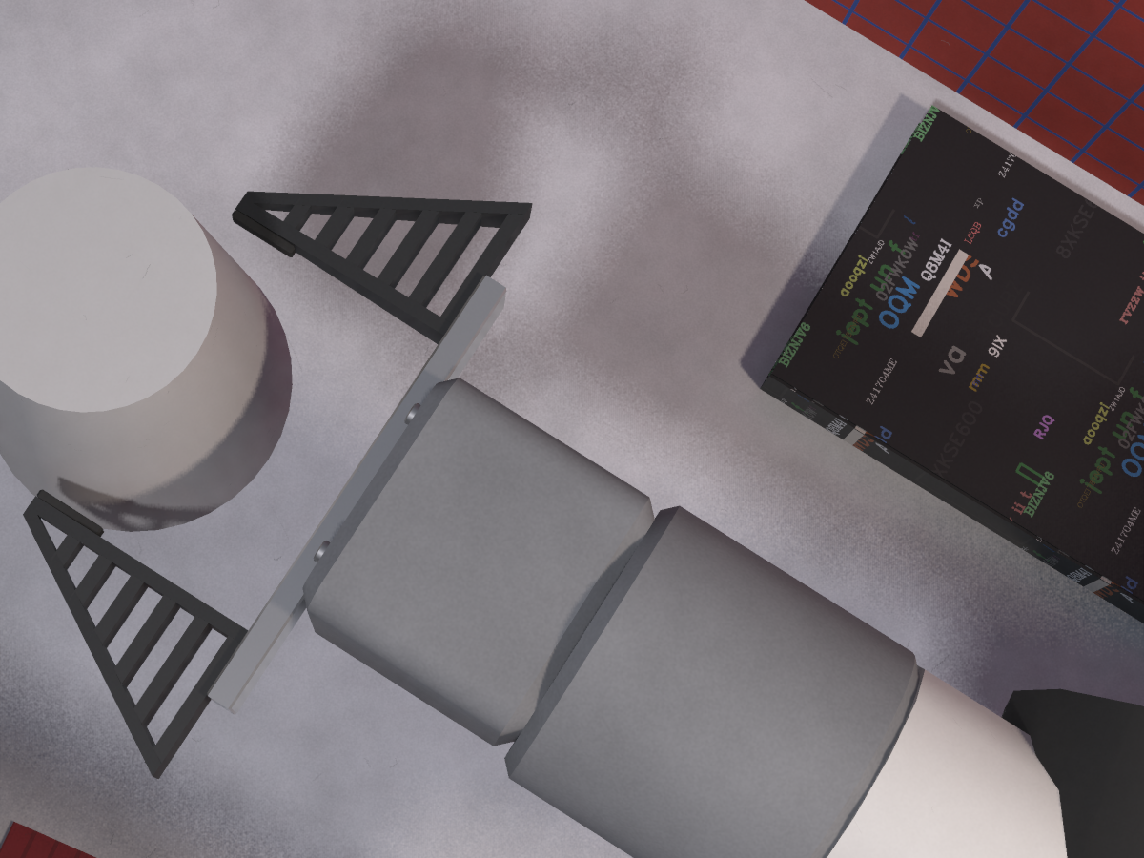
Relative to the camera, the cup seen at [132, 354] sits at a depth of 44.9 cm.
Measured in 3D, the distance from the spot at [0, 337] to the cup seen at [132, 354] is 2.6 cm.
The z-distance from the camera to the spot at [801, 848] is 45.2 cm.
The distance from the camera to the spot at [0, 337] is 44.8 cm.
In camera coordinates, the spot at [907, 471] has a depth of 81.7 cm.
